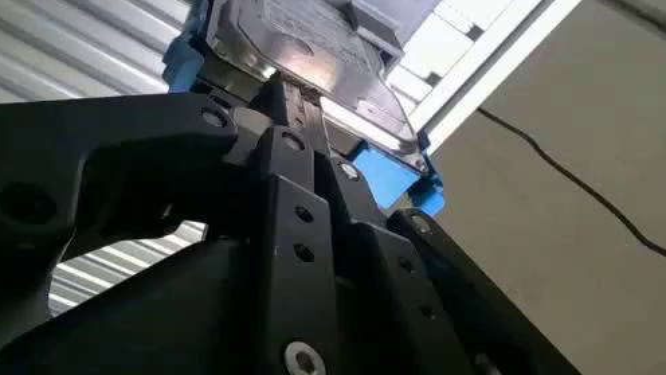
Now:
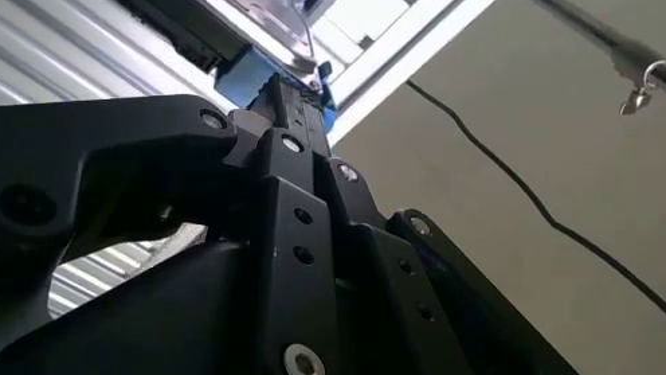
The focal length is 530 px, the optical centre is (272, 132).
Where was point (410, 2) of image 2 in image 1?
[473, 37]
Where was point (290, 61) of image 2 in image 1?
[396, 146]
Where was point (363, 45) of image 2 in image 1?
[430, 81]
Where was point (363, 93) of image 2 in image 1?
[435, 125]
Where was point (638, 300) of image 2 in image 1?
out of view
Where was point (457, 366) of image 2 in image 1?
on the gripper
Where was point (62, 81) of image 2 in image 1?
hidden
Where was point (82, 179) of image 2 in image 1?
on the gripper
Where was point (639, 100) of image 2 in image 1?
out of view
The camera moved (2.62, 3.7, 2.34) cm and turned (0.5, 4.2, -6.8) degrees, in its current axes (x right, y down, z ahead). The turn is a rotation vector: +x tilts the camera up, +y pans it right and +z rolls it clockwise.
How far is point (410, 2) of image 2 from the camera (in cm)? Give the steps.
Same point in image 1: (473, 37)
Lens distortion: small
With the camera's turn undone = (473, 37) rotated by (-0.5, -4.2, 6.8) degrees = (439, 66)
Shift in y = 66 − 2 = 64 px
Pixels from centre = 66 − 132 = -66 px
Depth = (focal length × move down − pixels from centre × move ahead) ÷ shift = (530 × 3.7 − (-66) × 2.34) ÷ 64 = (1961 − (-154.44)) ÷ 64 = 2115.44 ÷ 64 = 33.1 cm
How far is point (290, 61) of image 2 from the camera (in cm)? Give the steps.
Same point in image 1: (396, 146)
Lens distortion: small
With the camera's turn undone = (396, 146) rotated by (-0.5, -4.2, 6.8) degrees = (353, 162)
Shift in y = 162 − 61 = 101 px
Pixels from centre = 162 − 132 = 30 px
Depth = (focal length × move down − pixels from centre × move ahead) ÷ shift = (530 × 3.7 − 30 × 2.34) ÷ 101 = (1961 − 70.2) ÷ 101 = 1890.8 ÷ 101 = 18.7 cm
